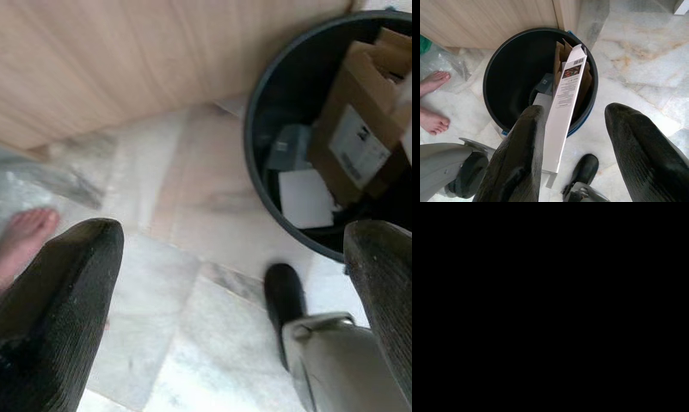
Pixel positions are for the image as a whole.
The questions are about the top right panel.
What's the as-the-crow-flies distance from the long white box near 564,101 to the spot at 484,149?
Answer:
approx. 20 cm
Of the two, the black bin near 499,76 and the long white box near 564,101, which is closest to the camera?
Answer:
the long white box
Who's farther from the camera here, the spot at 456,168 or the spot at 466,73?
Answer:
the spot at 466,73
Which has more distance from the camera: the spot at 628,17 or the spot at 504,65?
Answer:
the spot at 628,17
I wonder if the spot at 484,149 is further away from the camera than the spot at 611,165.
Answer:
no
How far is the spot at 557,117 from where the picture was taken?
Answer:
approx. 32 cm
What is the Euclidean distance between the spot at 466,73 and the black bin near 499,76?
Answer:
approx. 41 cm
